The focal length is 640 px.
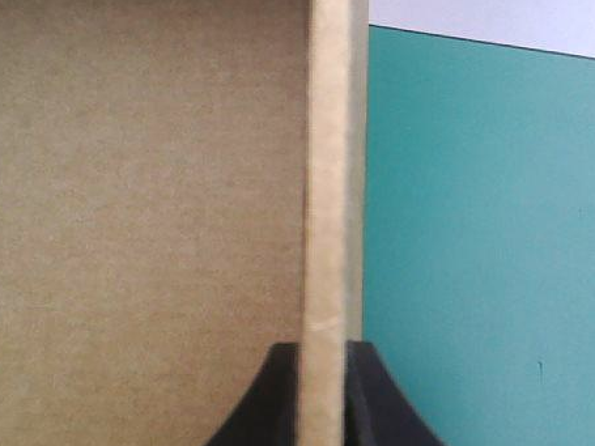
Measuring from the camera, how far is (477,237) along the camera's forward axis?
0.396 meters

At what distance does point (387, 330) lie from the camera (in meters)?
0.382

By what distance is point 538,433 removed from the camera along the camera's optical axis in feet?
1.098

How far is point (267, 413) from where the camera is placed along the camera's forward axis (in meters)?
0.091

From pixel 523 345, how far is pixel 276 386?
292 mm

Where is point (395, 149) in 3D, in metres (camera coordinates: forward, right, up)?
(0.442, 0.068, 0.050)

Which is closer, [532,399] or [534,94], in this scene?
[532,399]

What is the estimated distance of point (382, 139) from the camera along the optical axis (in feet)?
1.473

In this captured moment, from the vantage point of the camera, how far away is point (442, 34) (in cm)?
45.4

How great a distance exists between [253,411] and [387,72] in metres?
0.410

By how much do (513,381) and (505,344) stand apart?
2.1cm

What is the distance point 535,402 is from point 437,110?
0.205 meters

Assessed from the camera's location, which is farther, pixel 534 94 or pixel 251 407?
pixel 534 94

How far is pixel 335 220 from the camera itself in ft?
0.262

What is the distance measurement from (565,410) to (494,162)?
159 mm

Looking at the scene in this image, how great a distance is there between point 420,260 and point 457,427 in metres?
0.101

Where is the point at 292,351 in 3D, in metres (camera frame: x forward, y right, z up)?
(0.114, -0.001, -0.023)

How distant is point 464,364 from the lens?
361mm

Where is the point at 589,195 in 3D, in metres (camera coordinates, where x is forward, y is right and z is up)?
(0.389, 0.177, 0.017)

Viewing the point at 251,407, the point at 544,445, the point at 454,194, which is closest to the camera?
the point at 251,407

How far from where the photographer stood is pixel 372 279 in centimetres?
40.0

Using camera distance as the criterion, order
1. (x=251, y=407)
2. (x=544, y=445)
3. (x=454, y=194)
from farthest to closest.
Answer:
(x=454, y=194), (x=544, y=445), (x=251, y=407)

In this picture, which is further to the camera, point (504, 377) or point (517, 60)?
point (517, 60)
